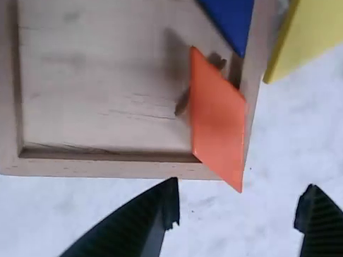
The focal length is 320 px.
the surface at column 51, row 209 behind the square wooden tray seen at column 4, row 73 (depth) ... 2.9 centimeters.
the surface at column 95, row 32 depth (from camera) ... 14.8 centimeters.
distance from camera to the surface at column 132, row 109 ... 16.2 centimeters.
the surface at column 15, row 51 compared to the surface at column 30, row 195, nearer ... The surface at column 15, row 51.
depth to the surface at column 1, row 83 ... 14.8 centimeters.
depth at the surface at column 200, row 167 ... 18.1 centimeters.
